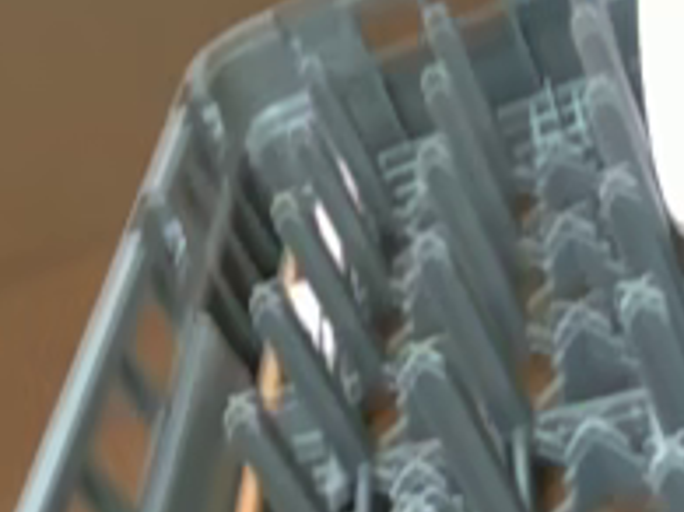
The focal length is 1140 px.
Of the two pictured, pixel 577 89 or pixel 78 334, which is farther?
pixel 78 334

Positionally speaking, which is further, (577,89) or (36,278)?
(36,278)

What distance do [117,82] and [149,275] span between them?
0.255 meters

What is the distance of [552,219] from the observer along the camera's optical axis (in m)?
0.449

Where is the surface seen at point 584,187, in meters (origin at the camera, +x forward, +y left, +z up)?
(0.458, -0.088, 0.025)

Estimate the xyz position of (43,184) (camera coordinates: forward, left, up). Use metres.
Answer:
(0.663, 0.177, 0.043)

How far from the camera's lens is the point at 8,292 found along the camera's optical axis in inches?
26.95

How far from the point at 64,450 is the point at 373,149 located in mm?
244

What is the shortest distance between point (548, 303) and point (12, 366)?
306mm

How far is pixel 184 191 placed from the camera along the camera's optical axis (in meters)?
0.452

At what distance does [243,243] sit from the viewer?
1.589 feet

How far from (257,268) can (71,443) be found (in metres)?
0.187

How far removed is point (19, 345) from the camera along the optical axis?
0.620 m

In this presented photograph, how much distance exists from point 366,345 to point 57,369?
0.207 meters

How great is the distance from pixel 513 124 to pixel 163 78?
0.213 meters

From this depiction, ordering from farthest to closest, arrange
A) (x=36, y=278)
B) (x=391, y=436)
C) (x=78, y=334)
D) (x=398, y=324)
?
(x=36, y=278)
(x=78, y=334)
(x=398, y=324)
(x=391, y=436)

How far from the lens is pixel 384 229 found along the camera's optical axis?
0.507 metres

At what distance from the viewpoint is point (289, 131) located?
0.512m

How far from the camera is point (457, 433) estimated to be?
31.0cm

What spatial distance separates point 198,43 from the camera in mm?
612

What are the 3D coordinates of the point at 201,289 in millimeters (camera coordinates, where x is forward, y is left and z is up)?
(432, 54, -13)

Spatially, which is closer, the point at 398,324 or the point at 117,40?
the point at 398,324

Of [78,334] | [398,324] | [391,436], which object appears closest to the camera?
[391,436]
